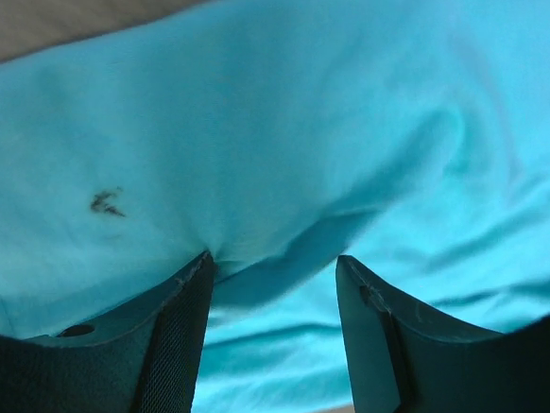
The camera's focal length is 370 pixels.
range to the surface at (121, 83) ... 10.8 centimetres.
viewer distance to the surface at (64, 86) ... 10.5 centimetres.
depth at the surface at (535, 74) ... 13.8 centimetres.
distance between the surface at (121, 83) and the surface at (64, 86) ... 1.5 centimetres.
far object the surface at (467, 330) vs the surface at (159, 166) ... The surface at (159, 166).
z offset the surface at (499, 271) from the surface at (187, 289) ... 9.0 centimetres.
the surface at (159, 166)–the surface at (467, 330) distance ... 9.9 centimetres.
